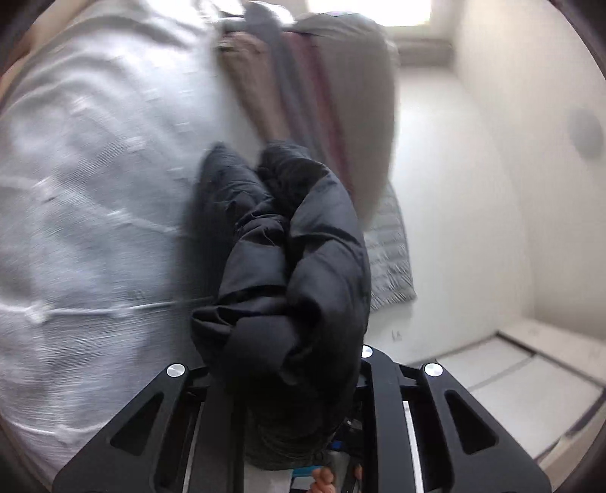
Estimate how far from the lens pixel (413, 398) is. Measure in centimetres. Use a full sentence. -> The distance between the lens and pixel (413, 398) is 6.3 cm.
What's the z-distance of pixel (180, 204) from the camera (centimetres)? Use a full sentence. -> The camera sees pixel (180, 204) at a depth of 22.1 cm.
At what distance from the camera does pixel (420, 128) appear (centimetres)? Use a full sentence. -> The camera sees pixel (420, 128) at a depth of 207.2 cm.
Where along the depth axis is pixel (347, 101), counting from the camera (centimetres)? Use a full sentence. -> Pixel (347, 101) lies at roughly 59.2 cm from the camera.
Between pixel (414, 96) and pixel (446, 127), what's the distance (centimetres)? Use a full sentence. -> In the real scene, pixel (414, 96) and pixel (446, 127) are separated by 55.2 cm, point to point.
